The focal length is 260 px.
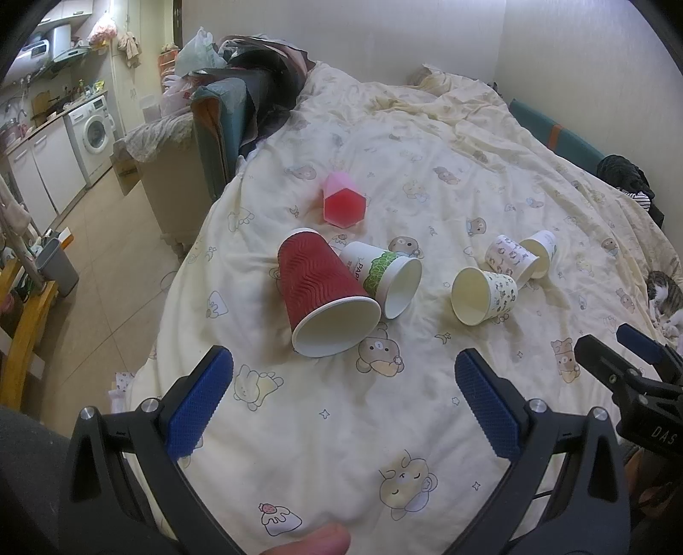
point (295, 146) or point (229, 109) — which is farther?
point (295, 146)

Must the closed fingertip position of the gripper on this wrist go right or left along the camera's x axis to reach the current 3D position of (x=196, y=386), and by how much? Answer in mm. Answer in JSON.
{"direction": "left", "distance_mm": 51}

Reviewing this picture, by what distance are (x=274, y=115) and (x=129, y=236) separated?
985mm

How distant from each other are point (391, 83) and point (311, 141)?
4.122ft

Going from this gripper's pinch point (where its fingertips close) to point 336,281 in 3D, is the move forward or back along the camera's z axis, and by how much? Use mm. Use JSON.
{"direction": "forward", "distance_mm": 96}

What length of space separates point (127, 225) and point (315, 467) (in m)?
1.58

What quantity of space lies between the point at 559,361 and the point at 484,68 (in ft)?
6.09

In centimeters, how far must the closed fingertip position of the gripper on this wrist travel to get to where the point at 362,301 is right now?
8.8

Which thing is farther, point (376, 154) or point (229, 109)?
point (376, 154)

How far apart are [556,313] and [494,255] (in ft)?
0.48

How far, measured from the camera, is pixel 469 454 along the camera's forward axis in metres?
0.18

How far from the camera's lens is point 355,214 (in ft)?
1.27

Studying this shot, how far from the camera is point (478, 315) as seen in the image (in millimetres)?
276

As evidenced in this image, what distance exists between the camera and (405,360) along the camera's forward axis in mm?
260

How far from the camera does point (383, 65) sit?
121.9cm

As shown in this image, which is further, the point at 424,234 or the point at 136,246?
the point at 136,246

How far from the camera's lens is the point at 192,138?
586mm

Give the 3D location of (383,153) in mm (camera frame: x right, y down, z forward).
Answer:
(96, -286, 572)

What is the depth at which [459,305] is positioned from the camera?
30.6cm

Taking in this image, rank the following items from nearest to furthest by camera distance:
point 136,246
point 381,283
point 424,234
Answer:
1. point 381,283
2. point 424,234
3. point 136,246

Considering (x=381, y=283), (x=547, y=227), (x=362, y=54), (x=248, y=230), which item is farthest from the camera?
(x=362, y=54)

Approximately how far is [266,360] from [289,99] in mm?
1075

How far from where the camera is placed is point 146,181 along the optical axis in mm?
668

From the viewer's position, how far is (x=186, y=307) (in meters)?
0.26

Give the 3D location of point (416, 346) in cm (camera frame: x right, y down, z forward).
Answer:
(8.1, 8.0, 27.3)

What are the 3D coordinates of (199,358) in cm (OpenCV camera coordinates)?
(-13.6, 8.0, 21.3)

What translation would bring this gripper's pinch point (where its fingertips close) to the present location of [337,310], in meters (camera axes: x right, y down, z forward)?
(-0.004, -0.004, 0.087)
